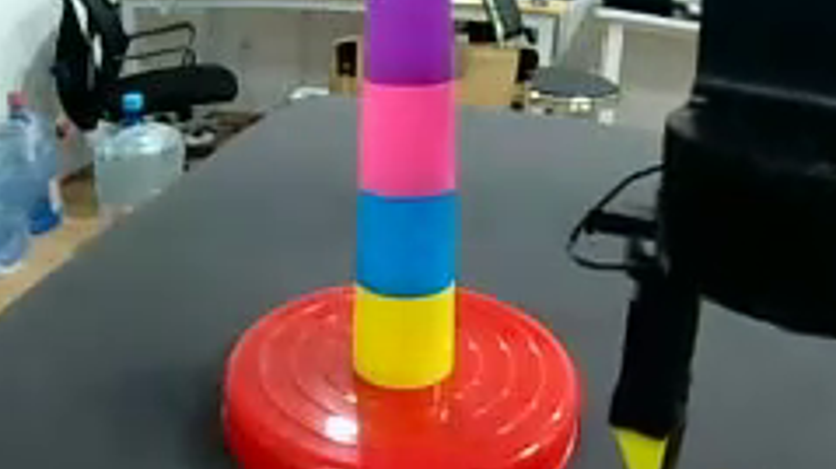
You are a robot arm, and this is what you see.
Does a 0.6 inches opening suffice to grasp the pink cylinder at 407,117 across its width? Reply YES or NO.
NO
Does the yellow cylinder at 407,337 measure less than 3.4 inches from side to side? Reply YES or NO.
YES
